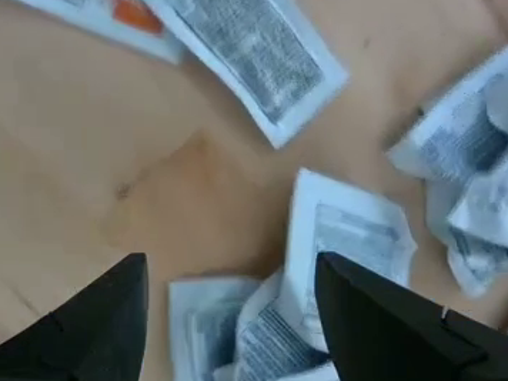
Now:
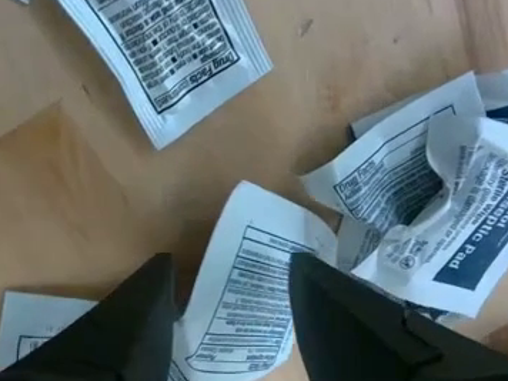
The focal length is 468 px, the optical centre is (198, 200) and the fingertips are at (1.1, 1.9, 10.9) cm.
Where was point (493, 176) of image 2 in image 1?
out of view
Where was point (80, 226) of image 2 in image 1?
[227, 219]
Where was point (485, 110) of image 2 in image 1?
out of view
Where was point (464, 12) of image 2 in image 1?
[492, 6]
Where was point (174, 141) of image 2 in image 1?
[288, 142]
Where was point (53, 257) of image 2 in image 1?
[210, 246]
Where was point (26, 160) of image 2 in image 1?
[186, 174]
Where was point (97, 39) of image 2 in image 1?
[226, 79]
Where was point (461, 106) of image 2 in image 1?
out of view
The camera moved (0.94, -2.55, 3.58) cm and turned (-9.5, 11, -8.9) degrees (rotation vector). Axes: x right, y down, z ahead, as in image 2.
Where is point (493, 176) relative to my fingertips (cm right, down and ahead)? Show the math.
Same point in image 1: out of view, so can't triangulate
Depth ≈ 10.8 cm
Right of the camera = (x − centre x) × depth ÷ focal length = (493 − 198) × 10.8 ÷ 468 = 6.8 cm
Down from the camera = (y − centre y) × depth ÷ focal length = (176 − 200) × 10.8 ÷ 468 = -0.6 cm
Offset = (right, down, depth) − fingertips = (6.8, -0.6, 10.8) − (1.1, 1.9, 10.9) = (5.7, -2.5, -0.1) cm
Would closing now pinch that exact spot? no
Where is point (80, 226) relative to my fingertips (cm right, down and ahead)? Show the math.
Same point in image 1: (227, 219)
Lens distortion: small
Corrected for the turn = (227, 219) rotated by (9.5, -11, 8.9) degrees = (140, 138)
Shift in y = 138 − 226 = -88 px
Pixels from centre = 138 − 200 = -62 px
Depth = (focal length × move down − pixels from centre × move ahead) ÷ shift = (468 × (-2.55) − (-62) × 3.58) ÷ (-88) = (-1193.4 − (-221.96)) ÷ (-88) = -971.44 ÷ (-88) = 11.0 cm
Right of the camera = (x − centre x) × depth ÷ focal length = (80 − 198) × 11.0 ÷ 468 = -2.8 cm
Down from the camera = (y − centre y) × depth ÷ focal length = (226 − 200) × 11.0 ÷ 468 = 0.6 cm
Offset = (right, down, depth) − fingertips = (-2.8, 0.6, 11.0) − (1.1, 1.9, 10.9) = (-3.9, -1.3, 0.1) cm
Would closing now pinch that exact spot? maybe
